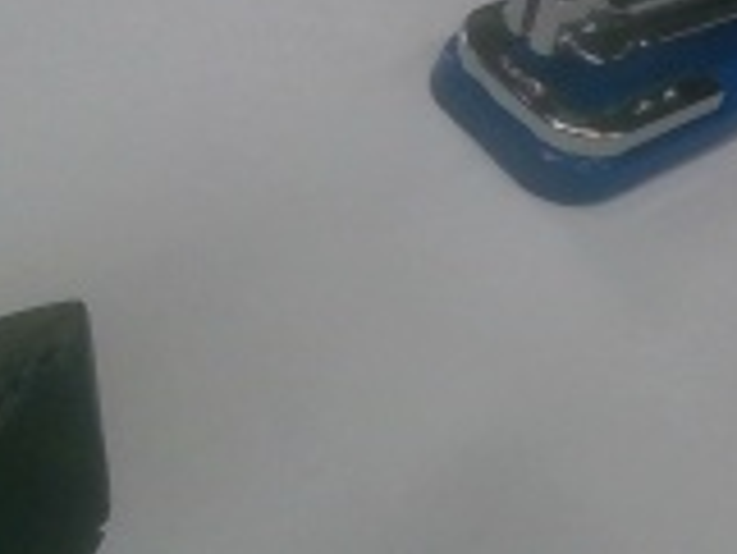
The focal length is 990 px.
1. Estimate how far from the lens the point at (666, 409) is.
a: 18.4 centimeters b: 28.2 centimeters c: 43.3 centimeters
a
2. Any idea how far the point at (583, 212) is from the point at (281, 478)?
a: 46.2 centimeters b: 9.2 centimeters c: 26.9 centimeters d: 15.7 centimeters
b
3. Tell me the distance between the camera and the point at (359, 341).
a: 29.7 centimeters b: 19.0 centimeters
b
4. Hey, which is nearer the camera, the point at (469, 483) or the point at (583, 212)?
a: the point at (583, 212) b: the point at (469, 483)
b
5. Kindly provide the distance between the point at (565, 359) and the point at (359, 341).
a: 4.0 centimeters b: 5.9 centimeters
a
